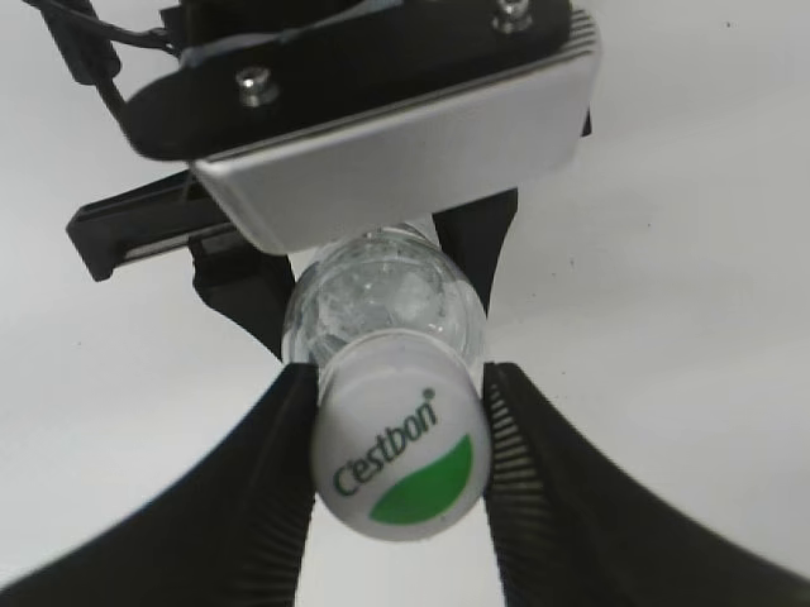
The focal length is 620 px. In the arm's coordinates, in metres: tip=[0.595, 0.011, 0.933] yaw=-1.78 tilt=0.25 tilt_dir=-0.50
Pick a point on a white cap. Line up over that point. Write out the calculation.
White cap: at (399, 436)
Going straight down, the gripper lands at: (402, 411)
Offset right in the image ≈ -0.003 m
Offset up in the image ≈ 0.005 m (measured in the arm's xy plane; from this camera angle, the point appears below the landing spot)
Image right, in the arm's axes = (cos(yaw), sin(yaw)) = (cos(-1.78), sin(-1.78)) = (-0.208, -0.978)
Image up, in the arm's axes = (-sin(yaw), cos(yaw)) = (0.978, -0.208)
Move = offset right × image right + offset up × image up = -0.003 × (-0.208, -0.978) + 0.005 × (0.978, -0.208) = (0.006, 0.002) m
Target = tip + move = (0.595, 0.011) + (0.006, 0.002) = (0.601, 0.013) m
Distance to move = √(0.006² + 0.002²) = 0.006 m
Lined up to begin with (within 0.02 m)? 0.006 < 0.02, so yes
